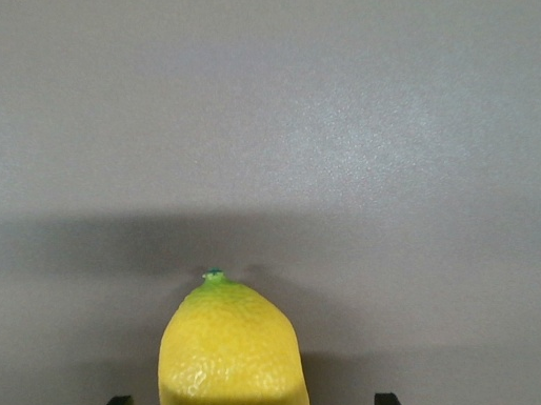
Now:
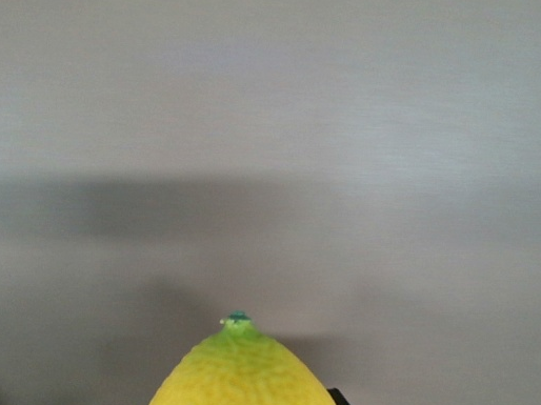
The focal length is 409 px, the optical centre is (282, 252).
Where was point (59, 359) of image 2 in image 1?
out of view
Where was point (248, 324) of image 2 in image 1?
moved
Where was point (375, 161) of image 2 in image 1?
[30, 77]
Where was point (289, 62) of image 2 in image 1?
out of view
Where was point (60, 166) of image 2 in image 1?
out of view
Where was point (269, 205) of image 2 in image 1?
out of view
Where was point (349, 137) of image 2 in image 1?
out of view
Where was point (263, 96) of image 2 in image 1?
out of view
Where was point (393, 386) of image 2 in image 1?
[92, 324]
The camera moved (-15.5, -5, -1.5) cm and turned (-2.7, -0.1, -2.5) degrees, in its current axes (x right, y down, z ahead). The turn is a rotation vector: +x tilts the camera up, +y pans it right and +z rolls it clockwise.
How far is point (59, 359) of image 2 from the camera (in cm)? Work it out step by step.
Same point in image 1: out of view, so can't triangulate
Depth ≈ 21.6 cm
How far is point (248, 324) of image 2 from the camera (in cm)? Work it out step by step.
Same point in image 1: it moved, so can't triangulate
Depth ≈ 13.3 cm
